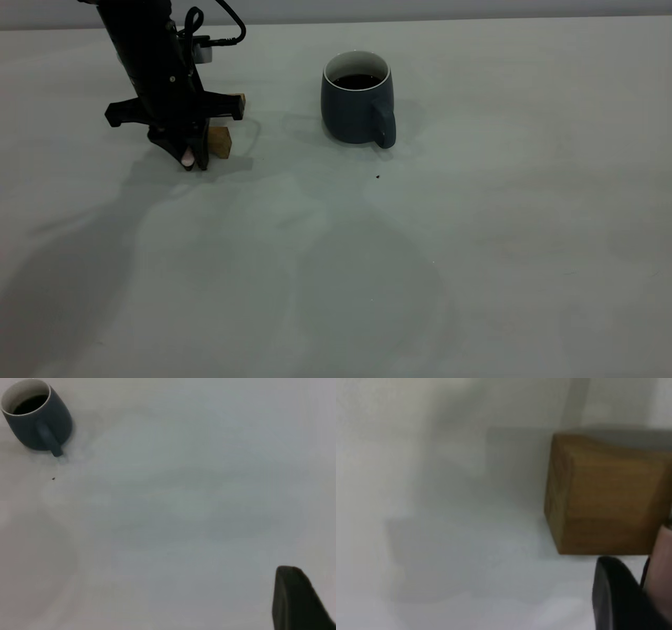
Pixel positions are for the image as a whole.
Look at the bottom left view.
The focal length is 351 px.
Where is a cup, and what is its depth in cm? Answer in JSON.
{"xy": [36, 414], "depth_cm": 52.1}
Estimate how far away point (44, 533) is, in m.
0.520
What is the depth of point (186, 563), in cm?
49.0
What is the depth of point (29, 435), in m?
0.556
